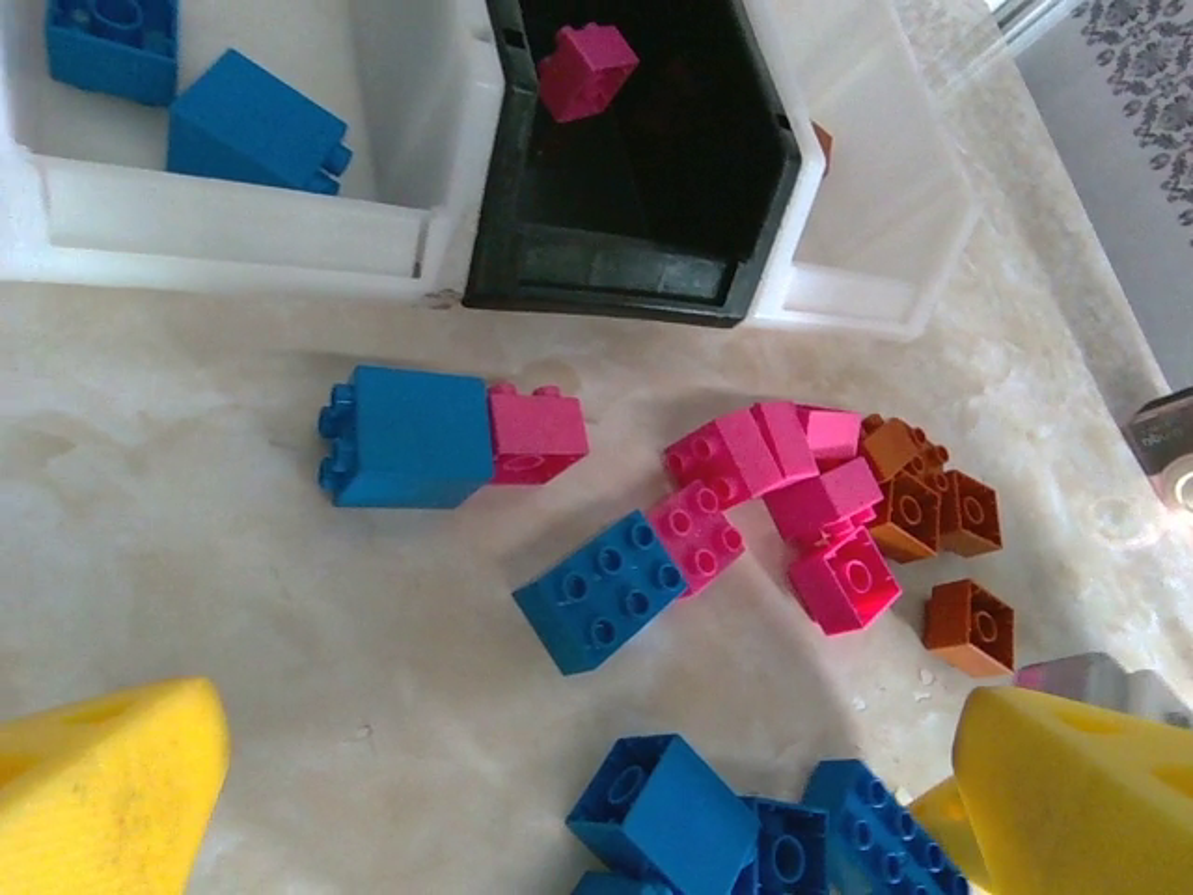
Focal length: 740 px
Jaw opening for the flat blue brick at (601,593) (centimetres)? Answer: 3.2 centimetres
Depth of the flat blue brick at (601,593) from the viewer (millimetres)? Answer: 228 millimetres
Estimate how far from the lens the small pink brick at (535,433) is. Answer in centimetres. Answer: 22.3 centimetres
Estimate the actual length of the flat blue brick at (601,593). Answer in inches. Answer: 2.0 inches
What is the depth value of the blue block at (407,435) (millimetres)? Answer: 201 millimetres
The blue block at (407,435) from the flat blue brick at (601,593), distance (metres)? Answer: 0.077 metres
